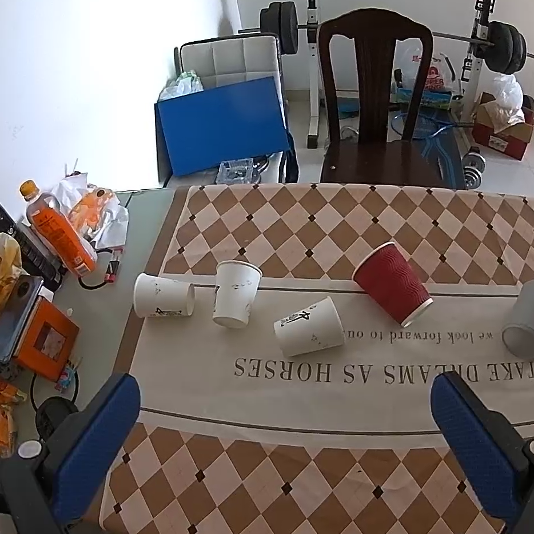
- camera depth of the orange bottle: 50.2 cm
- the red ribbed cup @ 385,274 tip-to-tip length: 11.6 cm
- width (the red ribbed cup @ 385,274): 7.3 cm
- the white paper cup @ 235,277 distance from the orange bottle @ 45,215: 35.8 cm
